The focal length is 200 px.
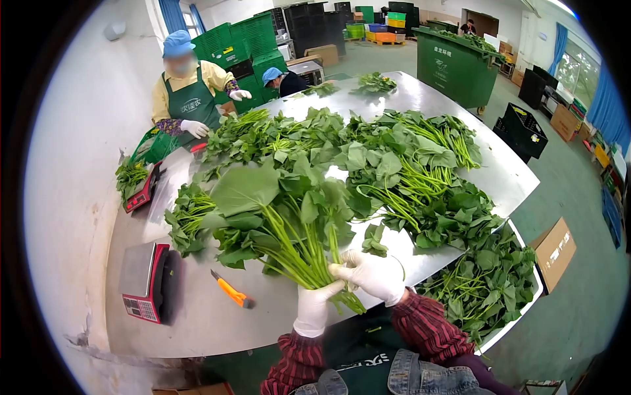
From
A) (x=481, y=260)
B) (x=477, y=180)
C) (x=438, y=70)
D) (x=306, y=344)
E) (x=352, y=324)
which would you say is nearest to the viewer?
(x=306, y=344)

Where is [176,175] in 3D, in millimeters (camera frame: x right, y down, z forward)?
(-952, -193, 936)

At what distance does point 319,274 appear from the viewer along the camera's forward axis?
1.165 feet

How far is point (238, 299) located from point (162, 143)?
1.663 metres

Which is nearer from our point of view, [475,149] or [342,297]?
[342,297]

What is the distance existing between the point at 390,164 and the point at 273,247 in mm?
459

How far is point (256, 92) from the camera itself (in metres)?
2.160

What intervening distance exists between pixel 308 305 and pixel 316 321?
36 mm

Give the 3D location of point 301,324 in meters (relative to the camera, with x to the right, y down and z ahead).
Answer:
(-0.057, 0.207, 0.315)

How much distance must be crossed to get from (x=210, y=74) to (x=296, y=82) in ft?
3.550

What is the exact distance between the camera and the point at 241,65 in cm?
179.9

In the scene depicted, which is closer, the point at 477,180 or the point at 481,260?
the point at 481,260

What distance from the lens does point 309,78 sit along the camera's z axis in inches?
107.54

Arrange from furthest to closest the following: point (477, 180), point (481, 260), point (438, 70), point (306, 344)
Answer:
point (438, 70), point (477, 180), point (481, 260), point (306, 344)

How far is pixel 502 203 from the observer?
575 mm

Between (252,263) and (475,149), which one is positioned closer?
(252,263)

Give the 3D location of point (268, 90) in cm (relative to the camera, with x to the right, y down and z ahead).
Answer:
(-83.8, -150.4, 217.6)

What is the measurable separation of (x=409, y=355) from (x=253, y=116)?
1.162m

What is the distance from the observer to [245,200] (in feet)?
0.974

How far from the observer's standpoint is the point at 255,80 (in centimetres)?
202.2

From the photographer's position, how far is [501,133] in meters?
1.699

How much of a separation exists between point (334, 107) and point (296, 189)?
1038mm

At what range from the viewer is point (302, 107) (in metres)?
1.074
